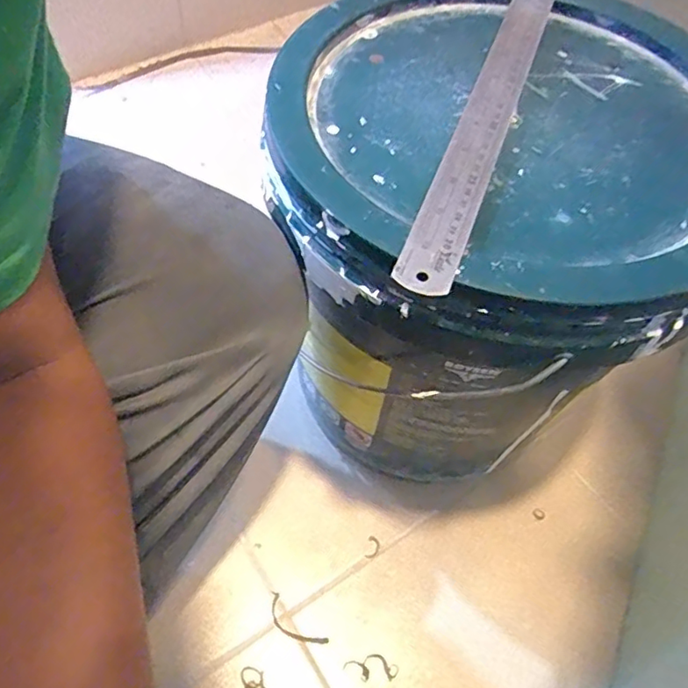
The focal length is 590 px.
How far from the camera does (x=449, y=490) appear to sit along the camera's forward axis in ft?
1.821

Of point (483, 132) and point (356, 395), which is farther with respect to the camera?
point (356, 395)

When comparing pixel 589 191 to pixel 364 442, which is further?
pixel 364 442

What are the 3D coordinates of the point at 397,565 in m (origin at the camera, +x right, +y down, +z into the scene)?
(0.046, 0.196, 0.528)

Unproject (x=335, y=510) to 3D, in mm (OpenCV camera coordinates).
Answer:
(-9, 156, 553)

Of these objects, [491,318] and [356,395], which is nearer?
[491,318]

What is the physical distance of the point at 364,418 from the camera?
1.560 feet

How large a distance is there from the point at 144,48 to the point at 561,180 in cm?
81.6

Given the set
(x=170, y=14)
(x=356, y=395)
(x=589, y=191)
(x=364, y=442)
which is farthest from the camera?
(x=170, y=14)

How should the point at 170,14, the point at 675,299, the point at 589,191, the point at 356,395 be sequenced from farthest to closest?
the point at 170,14, the point at 356,395, the point at 589,191, the point at 675,299

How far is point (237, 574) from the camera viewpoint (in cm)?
51.2

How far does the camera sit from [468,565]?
532mm

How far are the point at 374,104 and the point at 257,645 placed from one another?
0.427m

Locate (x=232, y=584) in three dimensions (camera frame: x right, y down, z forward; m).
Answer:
(-0.097, 0.209, 0.507)

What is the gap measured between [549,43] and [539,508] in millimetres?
394

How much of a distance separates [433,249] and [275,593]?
0.357 metres

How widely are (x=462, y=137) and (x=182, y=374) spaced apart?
21.1cm

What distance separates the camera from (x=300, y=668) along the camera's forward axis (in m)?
0.481

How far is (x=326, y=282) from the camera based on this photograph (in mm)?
331

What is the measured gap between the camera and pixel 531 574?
1.765 ft

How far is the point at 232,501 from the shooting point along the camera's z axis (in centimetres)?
54.4

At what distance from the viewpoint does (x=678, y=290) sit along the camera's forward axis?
11.36 inches

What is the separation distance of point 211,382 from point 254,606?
27.0 centimetres
